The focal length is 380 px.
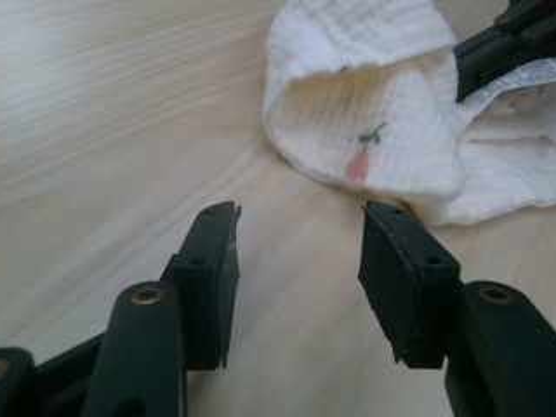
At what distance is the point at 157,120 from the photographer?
0.163 m

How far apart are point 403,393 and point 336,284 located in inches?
1.67

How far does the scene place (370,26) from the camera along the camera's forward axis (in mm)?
168

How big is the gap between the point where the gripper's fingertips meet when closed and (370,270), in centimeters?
2.7

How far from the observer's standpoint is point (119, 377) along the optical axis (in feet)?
0.165

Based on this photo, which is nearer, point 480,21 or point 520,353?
point 520,353

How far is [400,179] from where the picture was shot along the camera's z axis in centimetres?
16.1

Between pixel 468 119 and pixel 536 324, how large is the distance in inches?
6.75

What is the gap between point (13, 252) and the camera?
11.6cm

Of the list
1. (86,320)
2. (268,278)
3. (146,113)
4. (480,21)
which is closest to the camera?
(86,320)

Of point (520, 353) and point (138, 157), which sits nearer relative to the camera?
point (520, 353)

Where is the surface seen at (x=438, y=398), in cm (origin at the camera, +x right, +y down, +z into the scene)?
(5.5, 6.5, 13.0)

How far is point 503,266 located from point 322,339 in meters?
0.099

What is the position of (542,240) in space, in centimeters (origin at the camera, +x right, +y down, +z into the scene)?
(13.2, 1.6, 19.1)

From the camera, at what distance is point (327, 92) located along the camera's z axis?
172mm

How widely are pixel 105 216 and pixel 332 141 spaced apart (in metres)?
0.101

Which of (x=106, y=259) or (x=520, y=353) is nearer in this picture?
(x=520, y=353)

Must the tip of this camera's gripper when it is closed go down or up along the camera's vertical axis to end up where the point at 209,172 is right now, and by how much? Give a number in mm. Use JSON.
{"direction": "up", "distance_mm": 22}

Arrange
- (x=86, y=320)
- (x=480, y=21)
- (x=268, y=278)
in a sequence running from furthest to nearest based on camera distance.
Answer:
1. (x=480, y=21)
2. (x=268, y=278)
3. (x=86, y=320)

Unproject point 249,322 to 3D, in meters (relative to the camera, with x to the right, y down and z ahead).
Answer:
(-0.010, 0.038, 0.126)

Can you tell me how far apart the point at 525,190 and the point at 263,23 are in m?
0.178

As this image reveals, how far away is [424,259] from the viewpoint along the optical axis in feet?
0.243

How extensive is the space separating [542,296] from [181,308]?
169mm

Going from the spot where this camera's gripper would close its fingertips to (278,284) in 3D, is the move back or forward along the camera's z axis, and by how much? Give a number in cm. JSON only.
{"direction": "forward", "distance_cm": 2.3}

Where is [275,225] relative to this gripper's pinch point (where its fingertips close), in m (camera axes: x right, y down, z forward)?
(-0.007, -0.001, 0.037)

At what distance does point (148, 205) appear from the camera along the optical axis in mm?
139

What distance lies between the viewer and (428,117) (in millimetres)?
164
